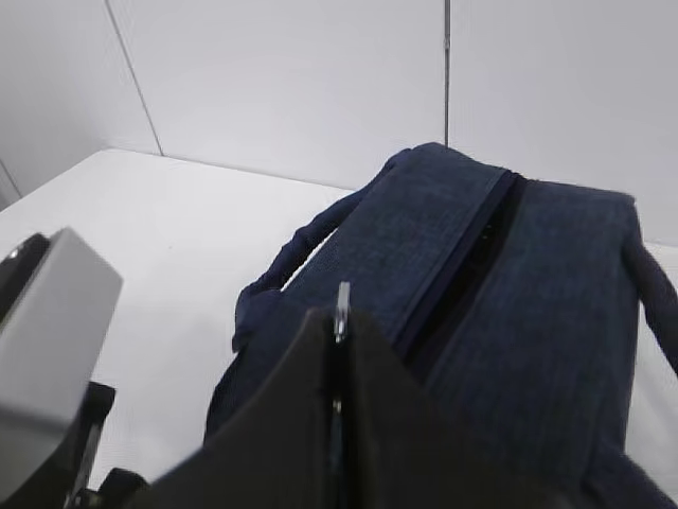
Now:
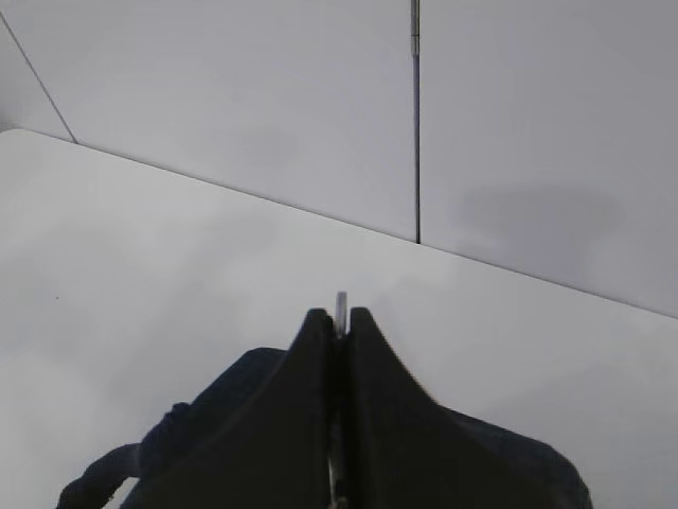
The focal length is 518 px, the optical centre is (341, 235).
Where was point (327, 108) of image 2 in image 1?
[380, 98]
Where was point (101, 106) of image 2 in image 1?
[193, 119]
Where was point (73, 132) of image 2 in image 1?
[161, 143]
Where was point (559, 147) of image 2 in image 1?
[548, 108]
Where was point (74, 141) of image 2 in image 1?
[161, 154]
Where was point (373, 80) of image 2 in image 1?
[416, 71]
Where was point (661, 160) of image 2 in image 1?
[616, 108]
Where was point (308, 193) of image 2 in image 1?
[358, 174]
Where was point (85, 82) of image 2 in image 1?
[184, 99]
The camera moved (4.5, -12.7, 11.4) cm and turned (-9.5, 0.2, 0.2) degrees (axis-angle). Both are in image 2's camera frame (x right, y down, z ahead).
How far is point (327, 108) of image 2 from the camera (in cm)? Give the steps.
In image 1: (380, 98)
Lens distortion: small
With the camera's turn undone = (380, 98) rotated by (9.5, -0.2, -0.2) degrees = (380, 1)
Parallax in y = 1 - 108 = -107 px
Pixels from centre = 1 - 235 = -234 px
Depth = (focal length × move down - pixels from centre × move ahead) / parallax = (518 × (-12.7) - (-234) × 11.4) / (-107) = (-6578.6 - (-2667.6)) / (-107) = -3911 / (-107) = 36.6 cm
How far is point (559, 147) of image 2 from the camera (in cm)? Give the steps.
In image 1: (548, 108)
Lens distortion: small
With the camera's turn undone = (548, 108) rotated by (9.5, -0.2, -0.2) degrees = (557, 12)
Parallax in y = 12 - 147 = -135 px
Pixels from centre = 12 - 235 = -223 px
Depth = (focal length × move down - pixels from centre × move ahead) / parallax = (518 × (-12.7) - (-223) × 11.4) / (-135) = (-6578.6 - (-2542.2)) / (-135) = -4036.4 / (-135) = 29.9 cm
